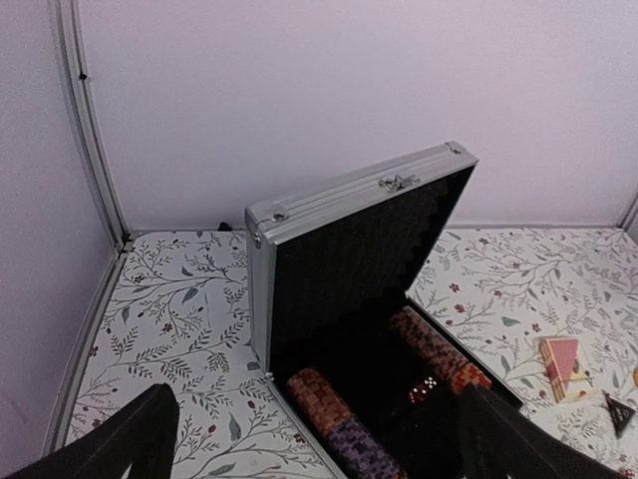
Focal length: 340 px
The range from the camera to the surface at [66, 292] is 15.2 inches.
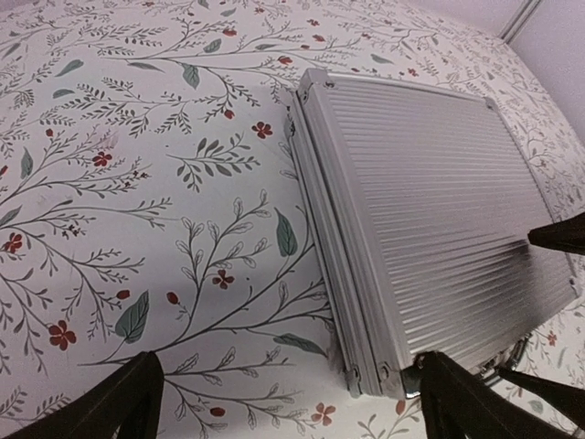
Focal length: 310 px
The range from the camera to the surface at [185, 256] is 7.3 inches.
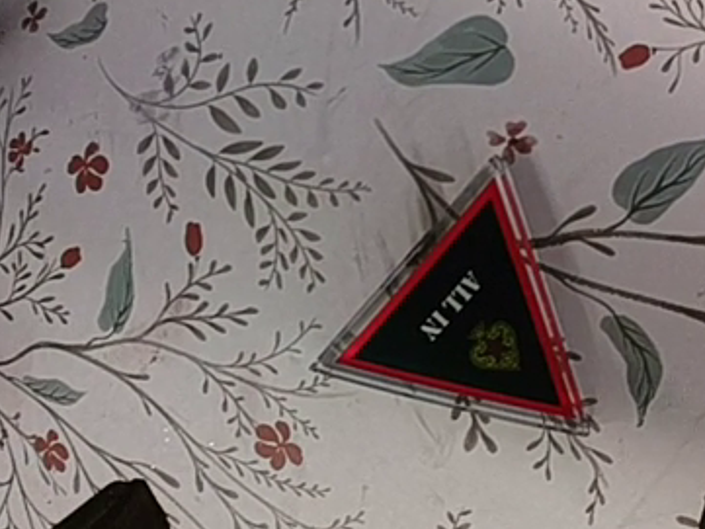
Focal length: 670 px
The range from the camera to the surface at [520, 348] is 6.1 inches.
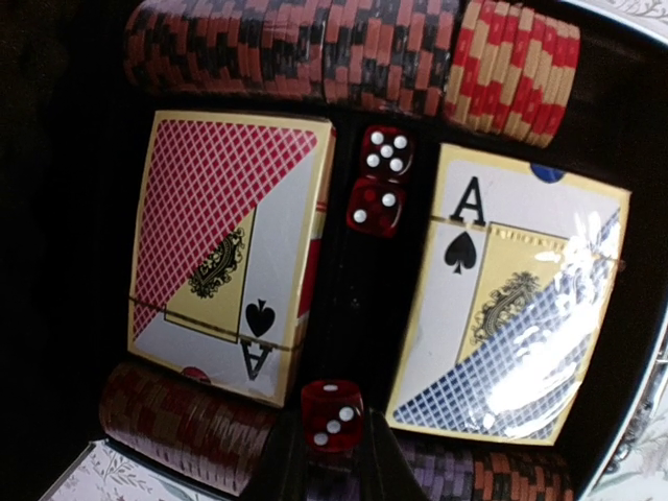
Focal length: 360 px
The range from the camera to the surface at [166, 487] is 6.5 inches.
